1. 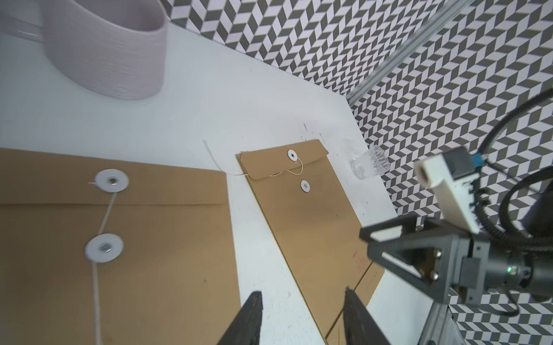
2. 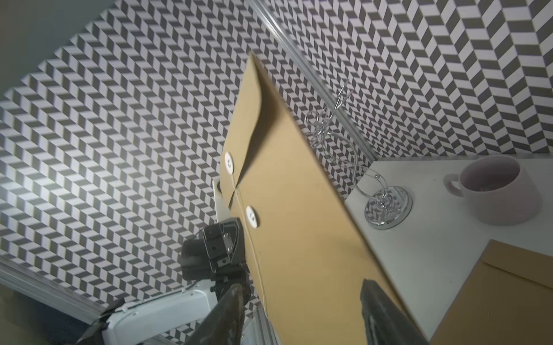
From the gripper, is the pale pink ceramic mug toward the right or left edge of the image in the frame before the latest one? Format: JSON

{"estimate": "left"}

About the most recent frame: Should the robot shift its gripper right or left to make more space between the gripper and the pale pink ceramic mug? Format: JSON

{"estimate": "left"}

